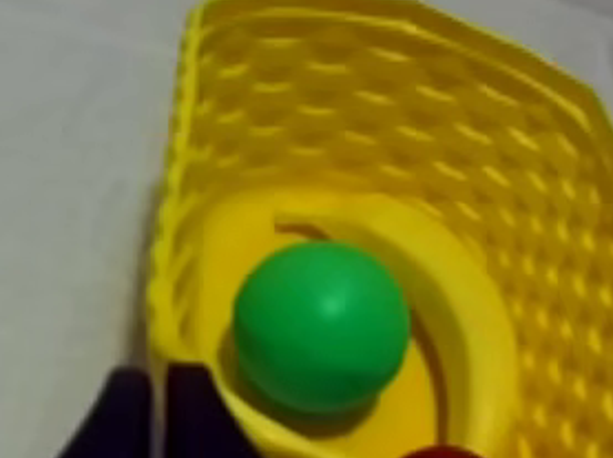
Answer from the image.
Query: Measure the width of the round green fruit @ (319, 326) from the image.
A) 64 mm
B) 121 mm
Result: A
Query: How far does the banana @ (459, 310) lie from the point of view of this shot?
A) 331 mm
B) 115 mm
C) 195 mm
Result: A
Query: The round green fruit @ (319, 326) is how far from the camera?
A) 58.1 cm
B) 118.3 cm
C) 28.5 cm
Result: C
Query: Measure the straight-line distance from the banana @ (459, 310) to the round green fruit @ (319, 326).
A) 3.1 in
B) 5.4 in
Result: A
